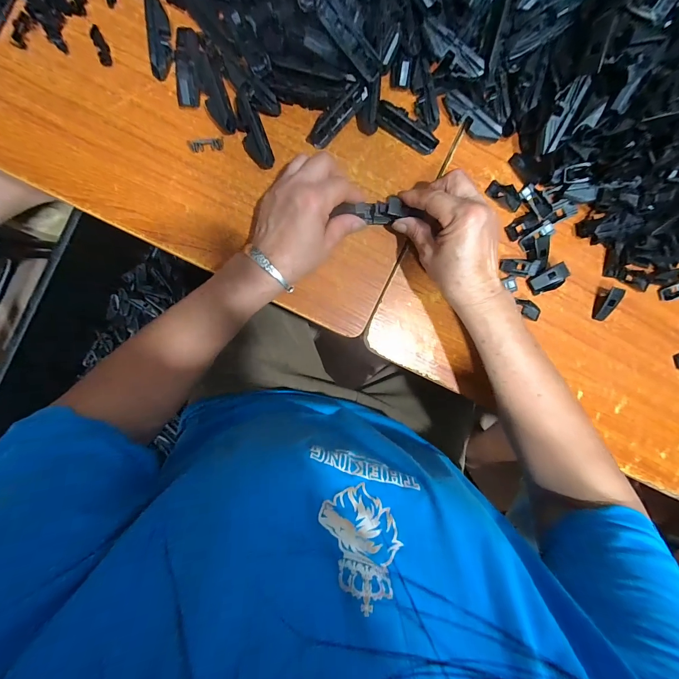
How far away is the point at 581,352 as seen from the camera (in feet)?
1.25

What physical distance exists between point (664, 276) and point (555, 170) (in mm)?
196

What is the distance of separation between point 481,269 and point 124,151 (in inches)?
15.15

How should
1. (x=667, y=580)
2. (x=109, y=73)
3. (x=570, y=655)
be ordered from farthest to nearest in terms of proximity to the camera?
(x=109, y=73) > (x=667, y=580) > (x=570, y=655)

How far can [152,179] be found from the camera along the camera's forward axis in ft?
1.09

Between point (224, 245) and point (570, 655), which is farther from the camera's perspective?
point (224, 245)

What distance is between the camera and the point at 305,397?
41.8 cm

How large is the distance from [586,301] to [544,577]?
1.020ft

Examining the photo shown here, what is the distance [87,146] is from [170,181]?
8.9 cm

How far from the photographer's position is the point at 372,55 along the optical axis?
0.999 feet

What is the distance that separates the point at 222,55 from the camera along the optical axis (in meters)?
0.32

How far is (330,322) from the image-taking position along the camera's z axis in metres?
0.35

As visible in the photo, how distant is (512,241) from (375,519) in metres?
0.33

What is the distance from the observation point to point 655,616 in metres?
0.19

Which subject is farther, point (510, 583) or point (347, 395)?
point (347, 395)

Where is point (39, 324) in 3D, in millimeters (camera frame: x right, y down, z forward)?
(-567, -28, 590)

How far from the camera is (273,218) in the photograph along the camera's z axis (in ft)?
0.93

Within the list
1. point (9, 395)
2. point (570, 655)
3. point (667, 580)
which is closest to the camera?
point (570, 655)

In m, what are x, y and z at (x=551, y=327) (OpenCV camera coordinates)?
(0.257, -0.014, 0.378)

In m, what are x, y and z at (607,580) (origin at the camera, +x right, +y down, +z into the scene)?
(0.184, 0.165, 0.214)

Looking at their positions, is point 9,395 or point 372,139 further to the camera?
point 9,395

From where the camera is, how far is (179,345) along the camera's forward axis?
0.904ft

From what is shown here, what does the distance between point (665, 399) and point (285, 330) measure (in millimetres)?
515
